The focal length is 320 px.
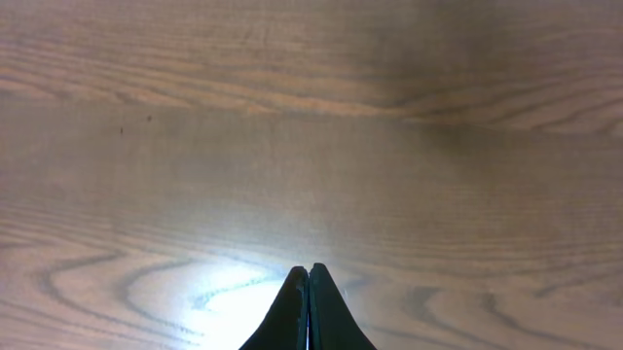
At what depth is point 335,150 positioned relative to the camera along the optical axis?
1.183 feet

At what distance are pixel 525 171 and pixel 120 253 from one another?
0.466 m

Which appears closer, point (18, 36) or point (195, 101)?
point (195, 101)

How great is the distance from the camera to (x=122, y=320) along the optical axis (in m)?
0.356

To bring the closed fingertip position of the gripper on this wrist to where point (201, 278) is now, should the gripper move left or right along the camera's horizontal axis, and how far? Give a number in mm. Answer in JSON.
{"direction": "left", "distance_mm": 121}

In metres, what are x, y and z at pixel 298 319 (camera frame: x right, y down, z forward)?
(-0.002, 0.029, 0.064)

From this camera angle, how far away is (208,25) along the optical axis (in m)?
0.389

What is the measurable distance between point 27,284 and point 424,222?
1.522 ft

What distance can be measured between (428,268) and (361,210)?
9.5 cm

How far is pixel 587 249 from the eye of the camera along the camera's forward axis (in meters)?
0.330

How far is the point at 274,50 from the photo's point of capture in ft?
1.245

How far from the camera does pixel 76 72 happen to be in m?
0.395

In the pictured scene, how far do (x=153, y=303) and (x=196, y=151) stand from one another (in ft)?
0.591

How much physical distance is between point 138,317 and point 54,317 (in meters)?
0.101

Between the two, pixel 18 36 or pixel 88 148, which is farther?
pixel 18 36

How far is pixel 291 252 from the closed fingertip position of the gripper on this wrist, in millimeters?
262

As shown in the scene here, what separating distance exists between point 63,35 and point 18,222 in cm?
24.0

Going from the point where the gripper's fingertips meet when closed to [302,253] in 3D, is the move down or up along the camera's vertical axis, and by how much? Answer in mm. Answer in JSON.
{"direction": "down", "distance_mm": 53}

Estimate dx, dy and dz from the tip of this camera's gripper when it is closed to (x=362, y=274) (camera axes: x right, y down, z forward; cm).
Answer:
(5.9, 7.5, 24.8)

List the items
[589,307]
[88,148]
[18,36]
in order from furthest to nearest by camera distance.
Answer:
[18,36], [88,148], [589,307]

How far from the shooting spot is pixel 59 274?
1.203 feet

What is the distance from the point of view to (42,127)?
389 millimetres

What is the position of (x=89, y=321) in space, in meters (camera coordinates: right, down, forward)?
(-0.251, 0.169, 0.358)

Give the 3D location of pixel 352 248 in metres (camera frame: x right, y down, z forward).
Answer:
(0.049, 0.082, 0.347)

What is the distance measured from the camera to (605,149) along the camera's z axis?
340 millimetres

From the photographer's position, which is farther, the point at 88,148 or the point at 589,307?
the point at 88,148

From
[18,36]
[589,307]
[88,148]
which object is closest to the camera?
[589,307]
